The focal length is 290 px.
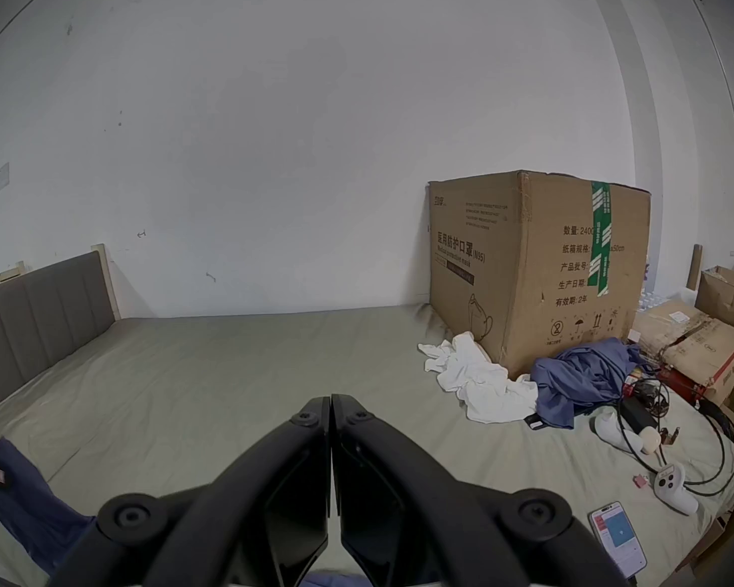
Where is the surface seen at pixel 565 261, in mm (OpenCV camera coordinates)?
(447, -64, 545)

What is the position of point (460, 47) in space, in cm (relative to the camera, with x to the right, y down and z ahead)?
(43.1, -101.9, 86.9)

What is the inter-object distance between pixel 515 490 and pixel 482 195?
637mm

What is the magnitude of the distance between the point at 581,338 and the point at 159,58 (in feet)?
6.123

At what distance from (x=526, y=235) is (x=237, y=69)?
1.171 meters

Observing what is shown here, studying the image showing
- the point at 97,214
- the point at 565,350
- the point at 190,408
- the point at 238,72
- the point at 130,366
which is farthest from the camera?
the point at 97,214

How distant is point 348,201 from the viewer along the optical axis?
1049 mm

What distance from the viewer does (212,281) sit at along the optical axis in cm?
108.5

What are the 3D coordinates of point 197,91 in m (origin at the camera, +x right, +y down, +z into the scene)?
(-0.672, -0.824, 0.820)

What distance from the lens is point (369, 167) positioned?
1.014 meters

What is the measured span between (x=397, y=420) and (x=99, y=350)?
1.063 m

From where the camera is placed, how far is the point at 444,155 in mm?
1025

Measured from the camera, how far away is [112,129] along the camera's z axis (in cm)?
79.3

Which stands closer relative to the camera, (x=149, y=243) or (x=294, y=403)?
(x=294, y=403)

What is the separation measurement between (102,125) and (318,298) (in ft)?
4.457

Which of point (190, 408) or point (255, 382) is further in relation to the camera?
point (255, 382)

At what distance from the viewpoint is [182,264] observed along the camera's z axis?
104.6 centimetres

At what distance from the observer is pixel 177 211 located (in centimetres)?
97.4

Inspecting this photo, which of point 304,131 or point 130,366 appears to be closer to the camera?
point 130,366

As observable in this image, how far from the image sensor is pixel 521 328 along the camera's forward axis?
0.590m

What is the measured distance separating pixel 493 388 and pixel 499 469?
7.60 inches

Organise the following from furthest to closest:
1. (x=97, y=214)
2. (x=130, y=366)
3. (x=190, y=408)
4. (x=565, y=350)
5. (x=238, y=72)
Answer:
1. (x=97, y=214)
2. (x=238, y=72)
3. (x=130, y=366)
4. (x=565, y=350)
5. (x=190, y=408)

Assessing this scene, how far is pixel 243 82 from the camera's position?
840 millimetres
